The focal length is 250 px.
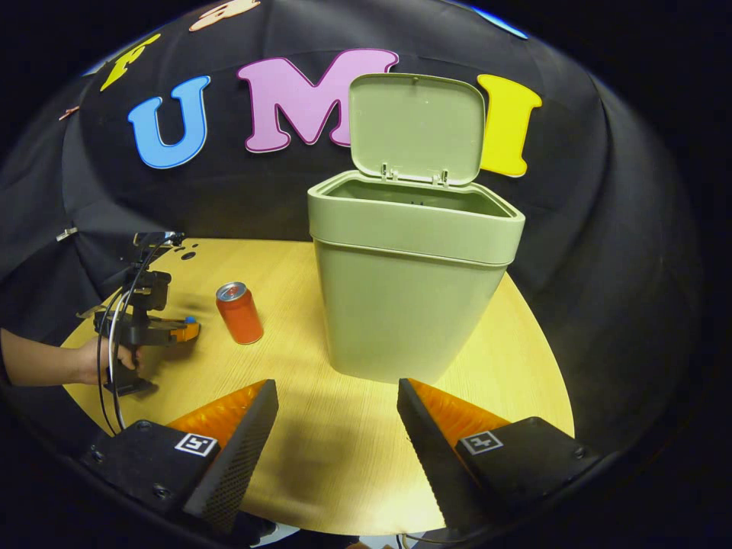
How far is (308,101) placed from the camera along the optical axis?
0.378m

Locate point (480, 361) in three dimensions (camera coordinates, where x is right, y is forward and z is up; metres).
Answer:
(0.194, 0.351, -0.158)

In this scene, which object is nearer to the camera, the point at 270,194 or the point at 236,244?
the point at 270,194

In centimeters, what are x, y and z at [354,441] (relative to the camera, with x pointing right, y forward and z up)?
(-0.6, 24.0, -23.7)

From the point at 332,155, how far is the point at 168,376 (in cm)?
60.1

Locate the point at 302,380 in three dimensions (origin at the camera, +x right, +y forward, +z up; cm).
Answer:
(-9.0, 32.3, -17.9)

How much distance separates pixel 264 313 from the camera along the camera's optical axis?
1.478 feet

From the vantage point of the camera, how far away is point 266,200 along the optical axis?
593mm

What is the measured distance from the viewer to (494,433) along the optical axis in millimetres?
66

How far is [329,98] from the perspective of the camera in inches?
14.78

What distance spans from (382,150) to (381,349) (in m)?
0.304

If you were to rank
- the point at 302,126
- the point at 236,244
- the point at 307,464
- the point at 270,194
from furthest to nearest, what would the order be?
the point at 236,244
the point at 270,194
the point at 302,126
the point at 307,464

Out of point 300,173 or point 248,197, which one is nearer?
point 300,173

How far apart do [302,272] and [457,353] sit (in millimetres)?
425

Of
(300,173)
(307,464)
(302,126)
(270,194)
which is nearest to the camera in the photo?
(307,464)

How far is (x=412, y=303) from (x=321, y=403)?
0.208m

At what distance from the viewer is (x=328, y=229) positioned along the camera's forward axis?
196mm

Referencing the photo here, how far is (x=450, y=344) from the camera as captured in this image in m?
0.249

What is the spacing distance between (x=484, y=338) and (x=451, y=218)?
326mm

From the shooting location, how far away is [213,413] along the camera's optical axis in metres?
0.082

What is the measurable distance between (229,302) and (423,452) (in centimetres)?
33.5

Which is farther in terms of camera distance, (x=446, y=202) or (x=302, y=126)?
(x=302, y=126)

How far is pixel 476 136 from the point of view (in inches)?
10.66
